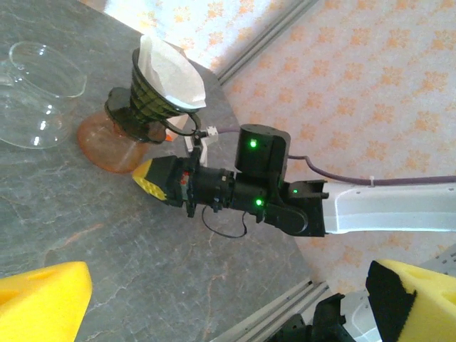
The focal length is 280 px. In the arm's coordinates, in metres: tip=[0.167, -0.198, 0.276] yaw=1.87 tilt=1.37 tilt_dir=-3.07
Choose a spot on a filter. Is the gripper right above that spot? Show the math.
Filter: at (172, 68)
Going straight down, the gripper lands: below the image
Gap right in the image: about -0.011 m
Gap up in the image: about 0.288 m
Image right, in the arm's axes = (cos(yaw), sin(yaw)) = (cos(1.87), sin(1.87)) = (-0.295, 0.956)
Image up, in the arm's axes = (-sin(yaw), cos(yaw)) = (-0.956, -0.295)
Move = gap right * image right + gap up * image up = -0.011 * (-0.295, 0.956) + 0.288 * (-0.956, -0.295) = (-0.272, -0.095) m
New position = tip + move = (0.167, -0.198) + (-0.272, -0.095) = (-0.105, -0.293) m
Distance to move = sqrt((-0.272)^2 + (-0.095)^2) = 0.288 m
Lined up (within 0.02 m)? 0.288 >= 0.02, so no
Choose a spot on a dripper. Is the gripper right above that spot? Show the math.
Dripper: at (146, 100)
Going straight down, the gripper lands: below the image
Gap right in the image: about -0.013 m
Gap up in the image: about 0.257 m
Image right, in the arm's axes = (cos(yaw), sin(yaw)) = (cos(1.87), sin(1.87)) = (-0.295, 0.956)
Image up, in the arm's axes = (-sin(yaw), cos(yaw)) = (-0.956, -0.295)
Move = gap right * image right + gap up * image up = -0.013 * (-0.295, 0.956) + 0.257 * (-0.956, -0.295) = (-0.242, -0.088) m
New position = tip + move = (0.167, -0.198) + (-0.242, -0.088) = (-0.075, -0.286) m
Distance to move = sqrt((-0.242)^2 + (-0.088)^2) = 0.258 m
Lined up (within 0.02 m)? 0.258 >= 0.02, so no
